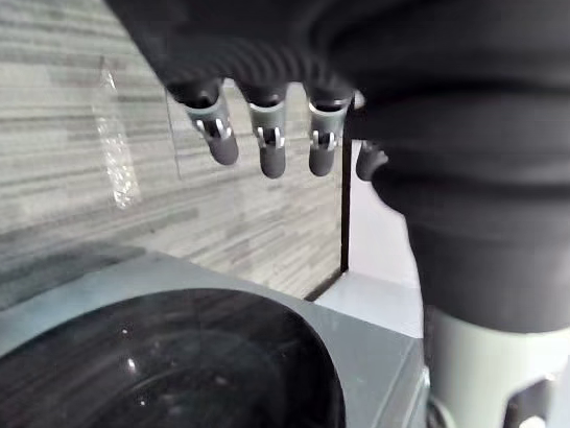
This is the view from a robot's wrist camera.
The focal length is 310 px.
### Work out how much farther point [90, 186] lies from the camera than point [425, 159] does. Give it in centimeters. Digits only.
62.8

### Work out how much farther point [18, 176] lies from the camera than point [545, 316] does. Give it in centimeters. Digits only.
53.6

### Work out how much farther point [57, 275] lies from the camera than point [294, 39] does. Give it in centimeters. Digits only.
59.6

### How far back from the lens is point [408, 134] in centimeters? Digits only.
6.0

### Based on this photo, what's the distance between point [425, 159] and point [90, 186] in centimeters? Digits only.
76.3

